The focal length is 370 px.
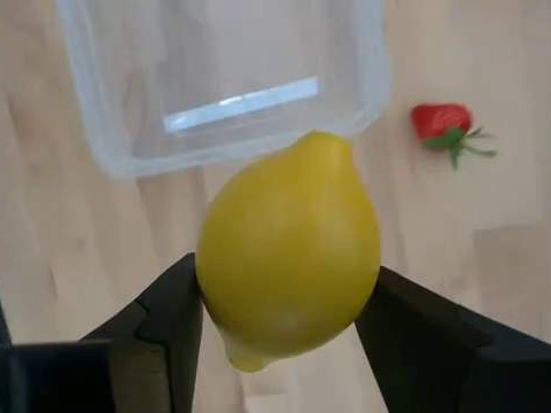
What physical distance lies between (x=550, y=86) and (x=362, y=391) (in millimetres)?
250

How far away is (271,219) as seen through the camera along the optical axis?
80 mm

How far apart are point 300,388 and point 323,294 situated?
250 mm

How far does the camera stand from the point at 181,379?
7.6cm

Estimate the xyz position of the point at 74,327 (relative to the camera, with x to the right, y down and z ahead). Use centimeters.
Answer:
(-17.1, 10.3, 30.0)

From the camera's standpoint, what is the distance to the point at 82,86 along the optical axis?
0.658ft

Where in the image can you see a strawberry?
[444, 121]

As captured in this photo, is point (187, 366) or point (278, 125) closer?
point (187, 366)

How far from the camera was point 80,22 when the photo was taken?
0.263m

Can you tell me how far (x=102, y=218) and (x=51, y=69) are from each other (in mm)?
122

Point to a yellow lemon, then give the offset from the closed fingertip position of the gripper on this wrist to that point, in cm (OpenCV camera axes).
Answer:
[289, 258], offset (0.3, -0.9, -3.1)

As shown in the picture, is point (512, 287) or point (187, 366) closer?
point (187, 366)

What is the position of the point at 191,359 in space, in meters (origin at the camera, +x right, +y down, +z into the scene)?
(-0.020, 0.035, 0.084)

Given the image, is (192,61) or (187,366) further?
(192,61)

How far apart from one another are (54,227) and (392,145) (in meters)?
0.269

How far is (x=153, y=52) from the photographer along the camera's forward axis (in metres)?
0.267

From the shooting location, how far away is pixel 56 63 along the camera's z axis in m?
0.271

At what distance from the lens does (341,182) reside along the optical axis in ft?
0.271

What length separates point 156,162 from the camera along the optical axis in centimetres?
21.0
